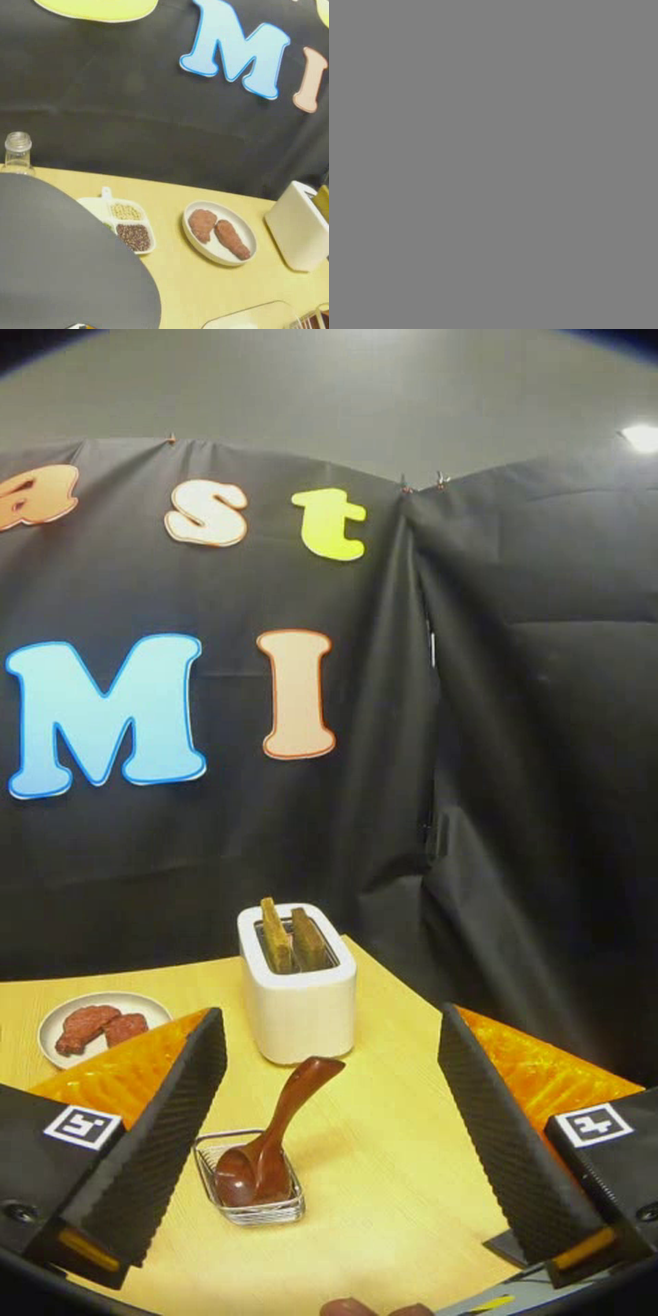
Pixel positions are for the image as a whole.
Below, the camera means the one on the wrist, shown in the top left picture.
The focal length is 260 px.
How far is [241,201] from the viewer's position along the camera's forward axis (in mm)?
911

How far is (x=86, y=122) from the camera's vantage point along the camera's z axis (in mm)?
652

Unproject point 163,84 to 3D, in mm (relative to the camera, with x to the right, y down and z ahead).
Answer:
(10, -243, 673)

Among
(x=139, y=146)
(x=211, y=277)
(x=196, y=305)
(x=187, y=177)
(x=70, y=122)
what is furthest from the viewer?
(x=187, y=177)

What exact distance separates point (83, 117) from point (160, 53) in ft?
0.932

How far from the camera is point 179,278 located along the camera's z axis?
0.483 metres

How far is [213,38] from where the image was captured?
0.650m

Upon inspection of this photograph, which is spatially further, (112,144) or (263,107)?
(263,107)

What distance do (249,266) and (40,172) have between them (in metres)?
0.628

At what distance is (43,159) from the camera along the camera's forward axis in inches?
25.99

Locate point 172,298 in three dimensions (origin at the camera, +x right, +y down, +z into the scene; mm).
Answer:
(32, 278, 429)

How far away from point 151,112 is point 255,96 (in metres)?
0.362

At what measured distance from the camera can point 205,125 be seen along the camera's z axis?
784 millimetres

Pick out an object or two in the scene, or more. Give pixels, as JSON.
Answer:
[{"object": "small clear glass bottle", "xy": [18, 152]}]

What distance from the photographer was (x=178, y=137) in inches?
30.46

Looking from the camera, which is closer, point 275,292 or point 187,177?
point 275,292

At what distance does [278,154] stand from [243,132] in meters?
0.226

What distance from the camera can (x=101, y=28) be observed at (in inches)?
21.36
